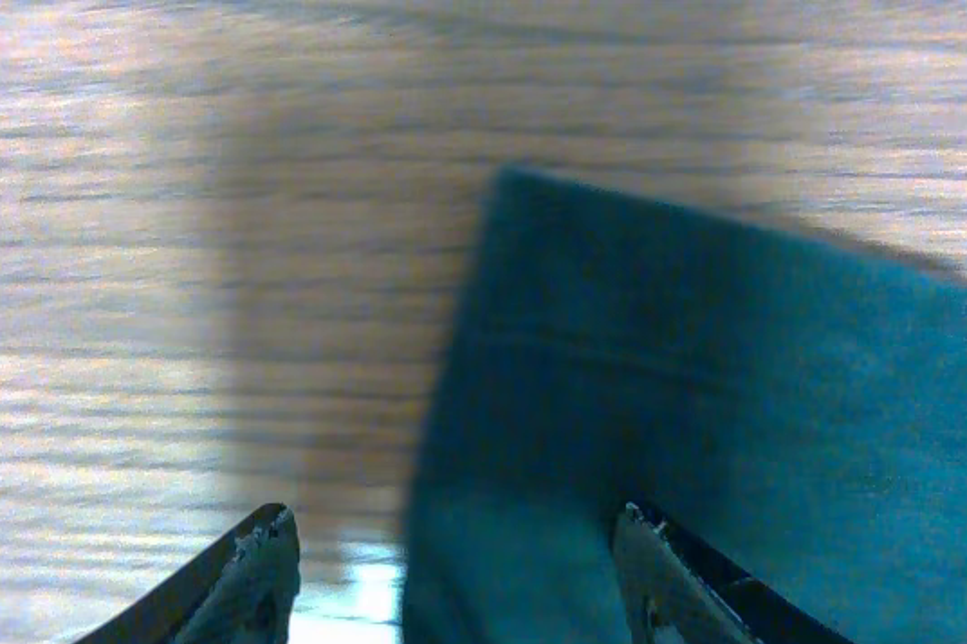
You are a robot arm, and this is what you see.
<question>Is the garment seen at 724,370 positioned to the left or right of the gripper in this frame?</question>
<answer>Right</answer>
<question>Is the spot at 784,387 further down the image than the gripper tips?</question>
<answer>No</answer>
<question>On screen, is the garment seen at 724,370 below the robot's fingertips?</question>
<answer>No</answer>
